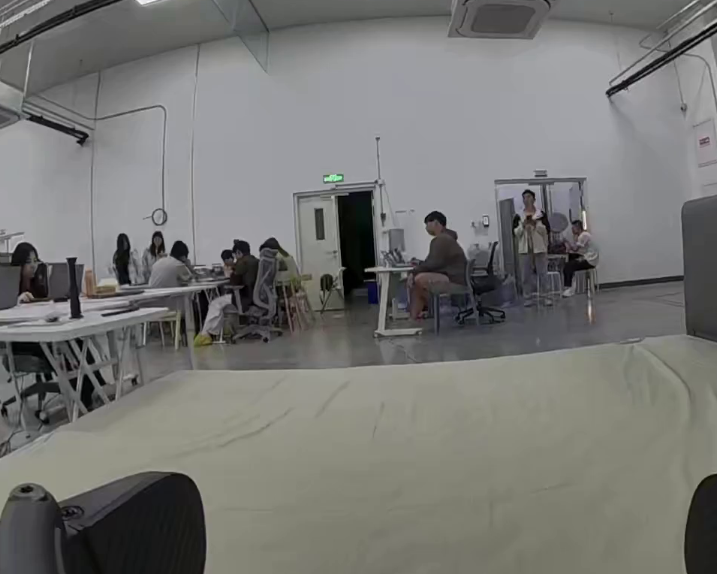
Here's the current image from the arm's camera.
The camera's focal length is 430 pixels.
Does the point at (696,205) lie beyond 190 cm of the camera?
No
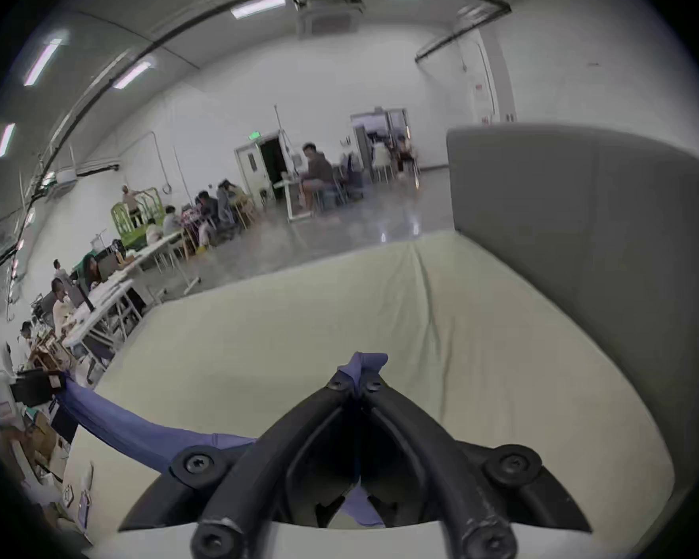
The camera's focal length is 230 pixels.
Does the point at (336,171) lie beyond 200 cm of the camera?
Yes
